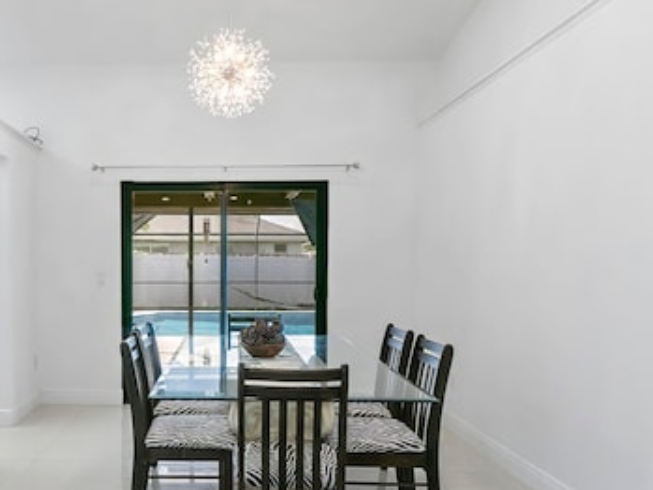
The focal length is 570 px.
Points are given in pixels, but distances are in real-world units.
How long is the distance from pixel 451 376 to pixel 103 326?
300 cm

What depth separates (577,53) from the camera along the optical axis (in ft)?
10.9

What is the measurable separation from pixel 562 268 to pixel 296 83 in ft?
9.47

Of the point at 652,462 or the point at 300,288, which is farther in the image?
the point at 300,288

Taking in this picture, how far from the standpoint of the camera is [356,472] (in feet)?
12.4

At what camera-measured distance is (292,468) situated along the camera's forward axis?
2386mm

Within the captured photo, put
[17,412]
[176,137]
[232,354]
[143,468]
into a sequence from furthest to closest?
[176,137]
[17,412]
[232,354]
[143,468]

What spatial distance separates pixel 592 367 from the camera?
3.12 m

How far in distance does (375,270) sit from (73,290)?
2762 mm

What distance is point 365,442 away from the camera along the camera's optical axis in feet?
9.06

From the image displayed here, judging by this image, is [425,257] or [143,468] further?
[425,257]

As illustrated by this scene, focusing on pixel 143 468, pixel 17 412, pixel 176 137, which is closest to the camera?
pixel 143 468

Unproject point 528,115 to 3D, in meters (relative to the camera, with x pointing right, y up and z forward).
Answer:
(1.19, 0.79, 3.78)

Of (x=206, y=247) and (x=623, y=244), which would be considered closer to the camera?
(x=623, y=244)

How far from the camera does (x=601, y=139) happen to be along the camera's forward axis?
3112mm

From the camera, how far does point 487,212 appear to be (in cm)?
423

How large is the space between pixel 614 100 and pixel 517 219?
1006 mm

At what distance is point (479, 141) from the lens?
435 centimetres

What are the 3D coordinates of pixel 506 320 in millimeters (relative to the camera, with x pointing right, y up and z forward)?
(1118, -489, 3954)

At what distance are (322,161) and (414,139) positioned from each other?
2.82 ft

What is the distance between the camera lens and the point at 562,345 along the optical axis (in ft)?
11.1

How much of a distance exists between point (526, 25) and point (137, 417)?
10.8 feet

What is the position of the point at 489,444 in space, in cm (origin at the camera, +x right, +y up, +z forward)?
(107, -136, 415)
